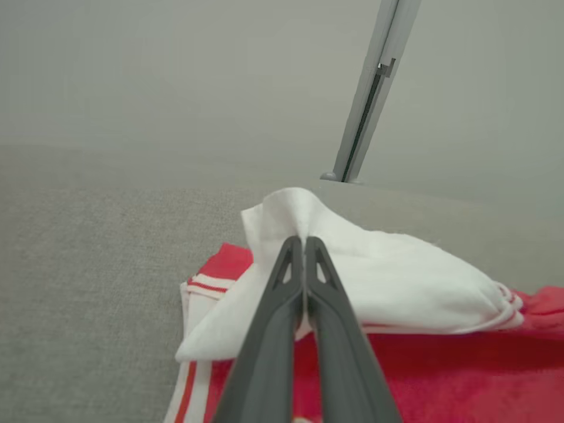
Need depth of point (123, 342) from the camera. 15.1 cm.
What is the distance between the camera and point (138, 318)? 16.3 cm.
Tell me whether point (15, 395) is closer to the camera than point (142, 22). Yes.
What's the depth of point (230, 94) in this frame? 60.1 cm.
Point (482, 216) is less than 90 cm from camera, true? Yes.
Distance of point (165, 87) from the lens? 59.5 cm.
What's the straight distance from point (138, 318) over to point (230, 94)? 52.9 cm.
Please give distance of point (123, 342) from point (15, 395). 4.5 cm.
